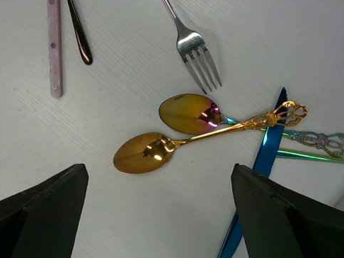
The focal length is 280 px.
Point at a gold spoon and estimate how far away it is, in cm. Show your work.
Pixel: (146, 152)
Endpoints: (113, 163), (299, 104)
Size in the image = sqrt((299 - 113)^2 + (163 - 104)^2) = 195 px
Real size ≈ 20.0 cm
Distance = focal length * real size / size in the image = 280 * 20.0 / 195 = 28.7 cm
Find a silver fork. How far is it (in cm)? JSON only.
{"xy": [195, 51], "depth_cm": 28.2}
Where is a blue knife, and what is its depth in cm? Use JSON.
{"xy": [267, 153], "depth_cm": 29.4}
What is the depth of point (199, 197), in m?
0.320
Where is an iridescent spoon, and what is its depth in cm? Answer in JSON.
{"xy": [188, 112], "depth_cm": 27.8}
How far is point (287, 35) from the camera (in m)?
0.272
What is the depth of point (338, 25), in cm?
26.3
